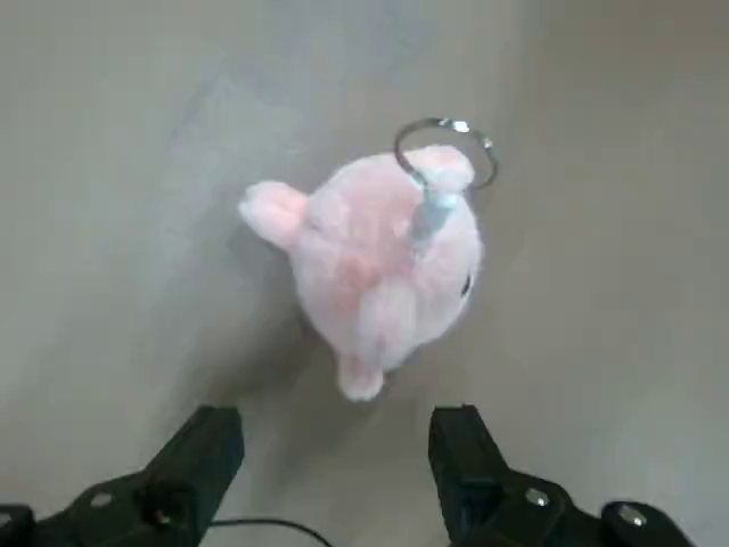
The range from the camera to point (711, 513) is 0.27 meters.
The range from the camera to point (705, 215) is 0.25 meters.
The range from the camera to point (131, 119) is 0.20 meters.
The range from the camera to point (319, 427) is 0.22 meters.
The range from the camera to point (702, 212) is 0.25 meters.
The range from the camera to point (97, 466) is 0.21 meters.
